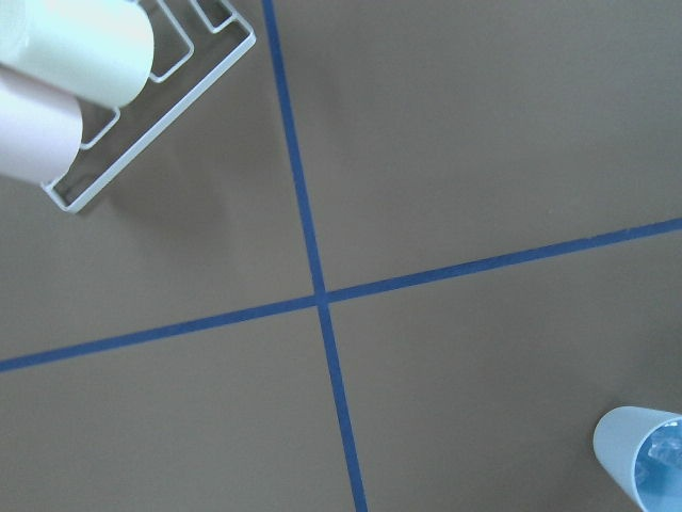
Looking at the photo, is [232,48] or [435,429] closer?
[435,429]

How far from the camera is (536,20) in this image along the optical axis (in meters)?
0.439

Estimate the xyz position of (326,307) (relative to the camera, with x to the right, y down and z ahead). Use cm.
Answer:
(-1.3, 4.2, 42.8)

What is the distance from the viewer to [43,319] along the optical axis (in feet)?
1.443

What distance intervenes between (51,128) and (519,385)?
1.335 feet

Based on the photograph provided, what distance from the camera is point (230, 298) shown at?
43.3 cm

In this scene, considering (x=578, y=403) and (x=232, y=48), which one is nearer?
(x=578, y=403)

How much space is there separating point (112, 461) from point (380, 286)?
10.90 inches

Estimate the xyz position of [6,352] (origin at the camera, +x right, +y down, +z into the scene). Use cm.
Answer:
(-29.8, 8.3, 43.9)

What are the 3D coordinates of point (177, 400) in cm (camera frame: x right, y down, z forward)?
(-14.2, 12.2, 42.9)

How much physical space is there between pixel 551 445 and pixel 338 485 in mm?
181

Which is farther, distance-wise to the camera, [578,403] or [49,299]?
[49,299]

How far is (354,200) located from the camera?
435 millimetres

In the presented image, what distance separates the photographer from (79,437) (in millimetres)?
430

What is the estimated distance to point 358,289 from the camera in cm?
42.8

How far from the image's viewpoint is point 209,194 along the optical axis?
1.447 ft

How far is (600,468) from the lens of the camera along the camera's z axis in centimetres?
40.8

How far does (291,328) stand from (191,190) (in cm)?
15.2

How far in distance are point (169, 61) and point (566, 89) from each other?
0.354m

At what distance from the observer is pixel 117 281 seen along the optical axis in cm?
43.9

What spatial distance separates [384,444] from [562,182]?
27.0 cm
